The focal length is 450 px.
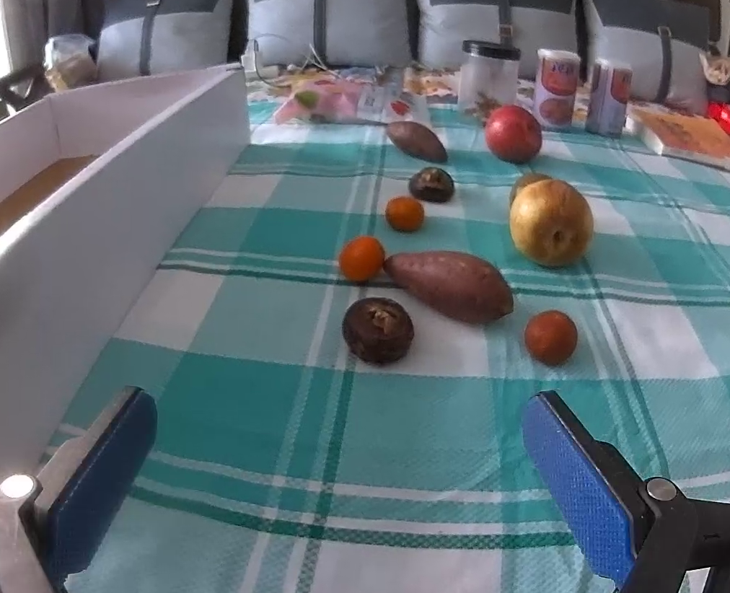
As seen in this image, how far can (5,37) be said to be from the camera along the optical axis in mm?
1099

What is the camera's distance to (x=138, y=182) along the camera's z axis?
0.278m

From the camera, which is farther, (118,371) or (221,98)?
(221,98)

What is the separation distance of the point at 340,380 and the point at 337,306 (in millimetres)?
63

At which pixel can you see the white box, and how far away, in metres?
(3,250), 0.159 metres

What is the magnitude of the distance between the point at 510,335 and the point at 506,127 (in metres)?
0.293

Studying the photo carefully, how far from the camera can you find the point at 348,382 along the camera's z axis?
24.1 cm

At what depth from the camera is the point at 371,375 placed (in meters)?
0.245

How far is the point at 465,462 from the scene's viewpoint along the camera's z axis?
201 mm

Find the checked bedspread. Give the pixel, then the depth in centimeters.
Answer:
(667, 308), 28.4 centimeters

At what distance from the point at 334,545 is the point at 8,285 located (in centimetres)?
19.1

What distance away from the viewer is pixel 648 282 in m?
0.310

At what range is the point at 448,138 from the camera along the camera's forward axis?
544mm

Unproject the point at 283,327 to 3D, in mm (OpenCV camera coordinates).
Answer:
(-50, 20, 274)

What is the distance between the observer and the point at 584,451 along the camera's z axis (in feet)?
0.275

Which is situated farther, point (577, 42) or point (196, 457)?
point (577, 42)

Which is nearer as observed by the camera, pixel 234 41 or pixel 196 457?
pixel 196 457

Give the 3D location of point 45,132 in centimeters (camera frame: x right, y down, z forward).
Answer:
(-44.3, -22.3, 47.2)

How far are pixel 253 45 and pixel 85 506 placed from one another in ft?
4.589
